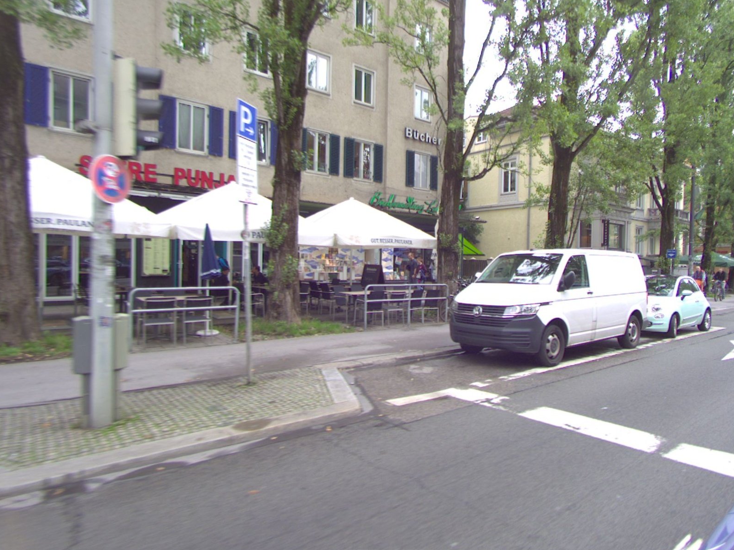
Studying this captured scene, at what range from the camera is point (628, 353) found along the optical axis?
8272 millimetres

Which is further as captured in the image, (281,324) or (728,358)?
(281,324)

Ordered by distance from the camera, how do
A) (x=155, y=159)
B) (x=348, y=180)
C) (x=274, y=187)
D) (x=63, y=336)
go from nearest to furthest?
(x=63, y=336), (x=274, y=187), (x=155, y=159), (x=348, y=180)

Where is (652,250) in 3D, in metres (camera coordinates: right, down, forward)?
(23.90, -1.98, 37.14)

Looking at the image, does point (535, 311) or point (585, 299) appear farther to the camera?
point (585, 299)

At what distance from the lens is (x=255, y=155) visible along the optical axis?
5853 mm

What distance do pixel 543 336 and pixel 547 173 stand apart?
2397cm

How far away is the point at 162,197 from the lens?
1481 centimetres

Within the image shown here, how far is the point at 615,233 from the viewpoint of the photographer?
3343 centimetres

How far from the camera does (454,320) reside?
310 inches

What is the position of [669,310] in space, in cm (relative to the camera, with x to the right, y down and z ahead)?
(714, 81, 1047)

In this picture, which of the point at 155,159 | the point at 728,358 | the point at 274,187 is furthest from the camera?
the point at 155,159

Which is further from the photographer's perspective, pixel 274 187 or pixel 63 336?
pixel 274 187

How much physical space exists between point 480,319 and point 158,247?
443 inches

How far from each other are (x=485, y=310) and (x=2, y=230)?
7.63m

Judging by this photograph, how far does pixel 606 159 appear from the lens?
1344 cm

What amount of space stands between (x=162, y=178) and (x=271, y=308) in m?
7.48

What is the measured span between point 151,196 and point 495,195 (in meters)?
23.3

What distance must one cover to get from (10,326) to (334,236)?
22.0 ft

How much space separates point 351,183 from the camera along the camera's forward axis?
1930 centimetres

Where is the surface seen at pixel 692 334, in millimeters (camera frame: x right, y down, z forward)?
(8026, 1404, 10904)

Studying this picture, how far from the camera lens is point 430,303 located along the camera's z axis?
11.9 meters

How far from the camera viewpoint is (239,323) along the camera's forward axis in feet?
34.1
